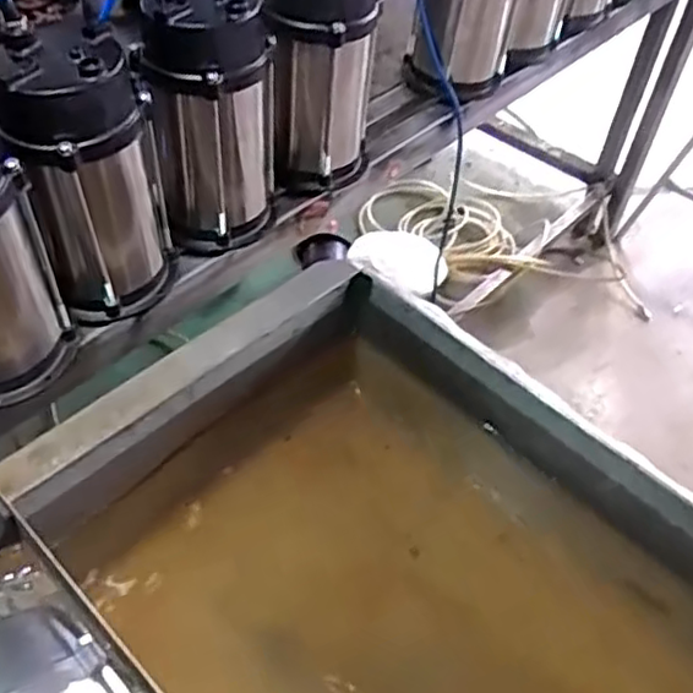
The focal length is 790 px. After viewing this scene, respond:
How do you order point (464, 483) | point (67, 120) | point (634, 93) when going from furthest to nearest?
1. point (634, 93)
2. point (464, 483)
3. point (67, 120)

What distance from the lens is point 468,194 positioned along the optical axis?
2037 mm

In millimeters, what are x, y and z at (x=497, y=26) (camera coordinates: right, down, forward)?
(193, -410, 1004)

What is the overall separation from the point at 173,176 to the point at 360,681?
1.762 ft

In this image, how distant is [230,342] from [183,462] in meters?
0.166

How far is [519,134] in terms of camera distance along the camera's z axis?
1921 mm

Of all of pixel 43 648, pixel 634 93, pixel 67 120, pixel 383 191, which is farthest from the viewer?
pixel 383 191

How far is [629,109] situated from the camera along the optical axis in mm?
1765

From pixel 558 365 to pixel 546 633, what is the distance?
100.4 cm

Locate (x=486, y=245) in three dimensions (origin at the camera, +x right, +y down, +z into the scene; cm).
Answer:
(34.0, -24.6, 192.7)

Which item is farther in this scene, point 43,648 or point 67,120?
point 67,120

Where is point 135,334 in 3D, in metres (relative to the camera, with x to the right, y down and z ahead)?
(-0.219, -0.012, 0.813)

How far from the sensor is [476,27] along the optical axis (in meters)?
1.001

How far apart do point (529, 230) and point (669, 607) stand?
1226mm

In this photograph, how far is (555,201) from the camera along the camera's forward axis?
199.0cm

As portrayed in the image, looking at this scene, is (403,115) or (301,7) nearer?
(301,7)

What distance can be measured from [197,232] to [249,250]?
0.061 metres

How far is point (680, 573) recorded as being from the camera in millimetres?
773

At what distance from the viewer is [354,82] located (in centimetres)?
83.9

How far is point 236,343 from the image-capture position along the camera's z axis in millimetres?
768

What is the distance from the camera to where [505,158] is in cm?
218.3

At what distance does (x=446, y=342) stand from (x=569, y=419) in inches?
5.70

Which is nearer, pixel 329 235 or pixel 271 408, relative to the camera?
pixel 271 408
